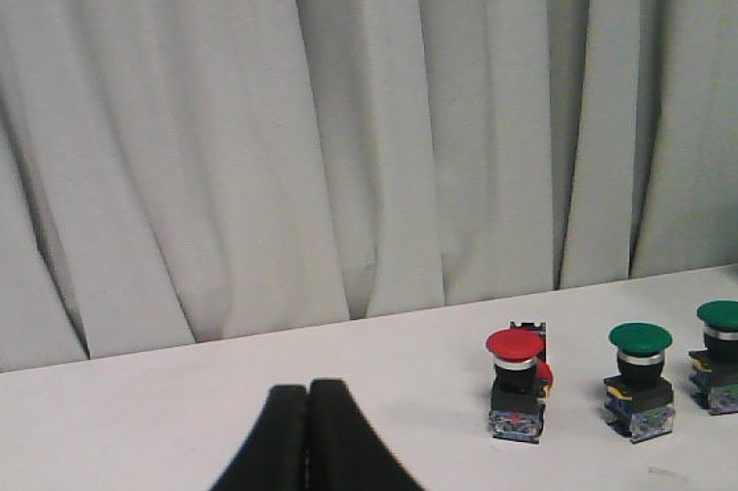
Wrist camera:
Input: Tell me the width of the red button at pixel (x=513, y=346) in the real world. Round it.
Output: roughly 4 centimetres
